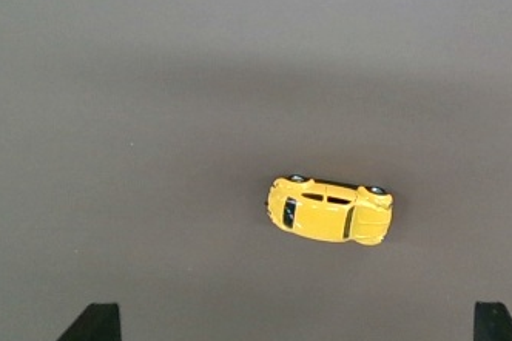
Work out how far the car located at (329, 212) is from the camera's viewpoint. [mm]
The depth is 487mm.
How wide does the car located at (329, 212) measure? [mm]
roughly 49mm
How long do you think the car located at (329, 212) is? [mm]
around 107mm
